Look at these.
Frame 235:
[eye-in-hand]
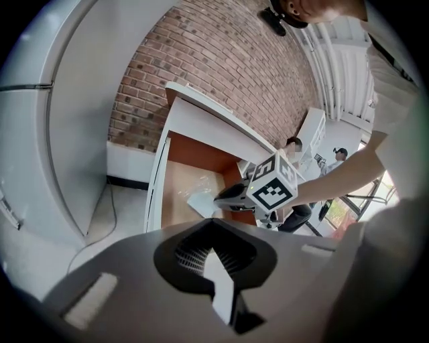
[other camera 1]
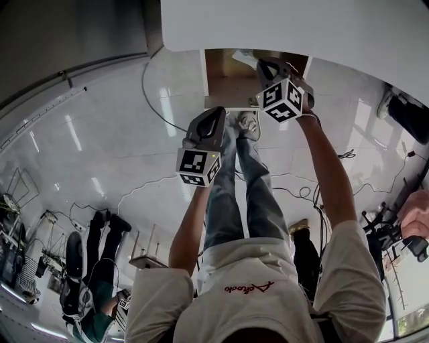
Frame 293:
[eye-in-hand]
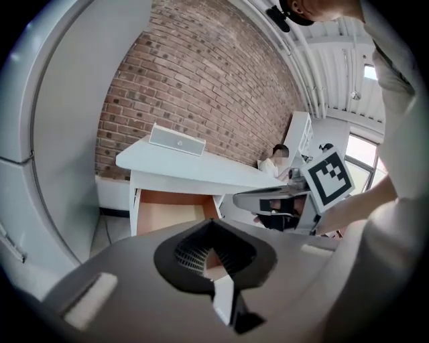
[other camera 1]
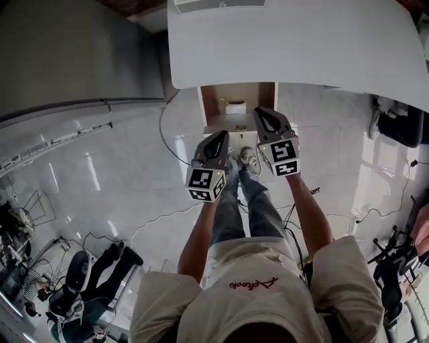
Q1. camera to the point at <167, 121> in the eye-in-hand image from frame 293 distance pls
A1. 658 mm

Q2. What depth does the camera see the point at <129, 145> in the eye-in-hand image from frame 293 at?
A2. 588 mm

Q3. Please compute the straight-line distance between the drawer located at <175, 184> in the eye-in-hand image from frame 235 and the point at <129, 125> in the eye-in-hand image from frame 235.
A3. 637 mm

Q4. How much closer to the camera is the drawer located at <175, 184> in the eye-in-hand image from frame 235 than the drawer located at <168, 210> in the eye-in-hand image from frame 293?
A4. 69 mm

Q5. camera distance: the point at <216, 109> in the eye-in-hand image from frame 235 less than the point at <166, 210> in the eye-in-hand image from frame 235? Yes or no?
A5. yes

